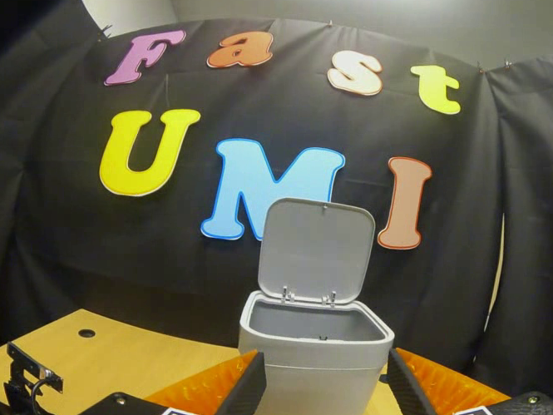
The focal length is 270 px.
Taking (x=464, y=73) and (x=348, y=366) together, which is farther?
(x=464, y=73)

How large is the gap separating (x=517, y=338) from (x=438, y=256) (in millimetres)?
416

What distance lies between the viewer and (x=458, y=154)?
2.332 feet

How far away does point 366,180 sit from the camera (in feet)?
2.253

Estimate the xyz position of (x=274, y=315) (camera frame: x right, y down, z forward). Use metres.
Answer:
(-0.009, 0.225, 0.454)

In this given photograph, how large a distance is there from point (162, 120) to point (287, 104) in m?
0.366

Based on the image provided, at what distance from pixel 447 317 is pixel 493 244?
318 mm

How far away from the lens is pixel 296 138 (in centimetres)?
69.9

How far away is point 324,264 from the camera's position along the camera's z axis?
453mm

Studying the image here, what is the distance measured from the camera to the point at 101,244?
67.4 centimetres

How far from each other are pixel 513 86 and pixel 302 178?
938 millimetres

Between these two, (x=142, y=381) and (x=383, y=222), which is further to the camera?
(x=383, y=222)

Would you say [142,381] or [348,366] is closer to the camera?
[348,366]

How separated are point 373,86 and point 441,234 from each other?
592mm

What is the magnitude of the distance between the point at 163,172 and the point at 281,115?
1.200 ft

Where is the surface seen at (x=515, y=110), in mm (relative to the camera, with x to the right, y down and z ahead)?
(811, -455, 595)

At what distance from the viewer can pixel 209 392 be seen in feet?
0.298

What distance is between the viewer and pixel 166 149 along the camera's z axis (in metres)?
0.682

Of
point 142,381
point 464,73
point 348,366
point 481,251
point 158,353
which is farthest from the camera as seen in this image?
point 464,73

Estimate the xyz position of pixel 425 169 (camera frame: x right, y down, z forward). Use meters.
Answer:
(0.436, -0.145, 0.696)

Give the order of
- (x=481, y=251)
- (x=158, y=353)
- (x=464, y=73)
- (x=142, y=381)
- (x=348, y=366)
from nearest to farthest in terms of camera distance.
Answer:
(x=348, y=366) < (x=142, y=381) < (x=158, y=353) < (x=481, y=251) < (x=464, y=73)

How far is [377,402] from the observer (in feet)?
1.360

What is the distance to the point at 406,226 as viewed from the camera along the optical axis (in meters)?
0.695
